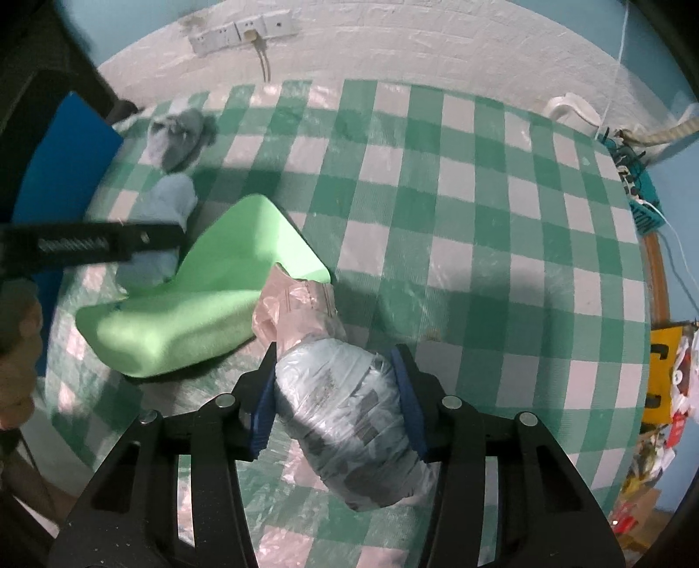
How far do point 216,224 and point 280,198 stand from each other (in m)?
0.054

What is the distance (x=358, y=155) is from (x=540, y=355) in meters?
0.198

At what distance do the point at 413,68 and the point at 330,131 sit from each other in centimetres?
62.7

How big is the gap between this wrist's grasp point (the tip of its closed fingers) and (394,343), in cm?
4.4

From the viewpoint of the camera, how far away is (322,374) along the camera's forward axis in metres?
0.089

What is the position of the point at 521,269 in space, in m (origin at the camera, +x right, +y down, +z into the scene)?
(0.129, -0.010, 0.158)

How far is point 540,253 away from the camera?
15.9cm

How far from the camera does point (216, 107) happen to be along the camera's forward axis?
0.214 meters

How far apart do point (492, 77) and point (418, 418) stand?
0.848 m

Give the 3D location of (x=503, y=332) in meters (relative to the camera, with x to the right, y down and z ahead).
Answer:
(0.107, 0.032, 0.150)

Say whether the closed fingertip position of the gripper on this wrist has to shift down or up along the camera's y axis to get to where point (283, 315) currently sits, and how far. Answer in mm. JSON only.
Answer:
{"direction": "up", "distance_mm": 23}

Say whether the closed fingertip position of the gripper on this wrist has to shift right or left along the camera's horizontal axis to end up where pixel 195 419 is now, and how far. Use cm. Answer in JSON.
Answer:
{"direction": "left", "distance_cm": 4.2}

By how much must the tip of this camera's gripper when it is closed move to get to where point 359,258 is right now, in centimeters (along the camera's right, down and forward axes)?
(1.3, -5.3, 4.6)

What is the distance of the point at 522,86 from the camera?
1.557 feet

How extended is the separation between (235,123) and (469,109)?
0.216m

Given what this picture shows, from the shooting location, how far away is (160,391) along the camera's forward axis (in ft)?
0.502

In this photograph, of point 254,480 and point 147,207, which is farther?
point 147,207

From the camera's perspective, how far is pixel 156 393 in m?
0.153

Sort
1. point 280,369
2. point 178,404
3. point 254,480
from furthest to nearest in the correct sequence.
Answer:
point 178,404 > point 254,480 > point 280,369

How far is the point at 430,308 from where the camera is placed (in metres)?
0.162

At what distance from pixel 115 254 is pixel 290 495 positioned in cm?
16.6

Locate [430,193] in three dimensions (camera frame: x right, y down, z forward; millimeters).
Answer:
(67, -66, 181)

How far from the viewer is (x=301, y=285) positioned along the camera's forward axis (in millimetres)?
117

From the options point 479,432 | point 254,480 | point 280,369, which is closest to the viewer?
point 479,432

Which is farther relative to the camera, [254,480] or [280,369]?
[254,480]

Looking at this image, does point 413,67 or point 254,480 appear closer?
point 254,480

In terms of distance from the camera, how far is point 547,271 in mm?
154
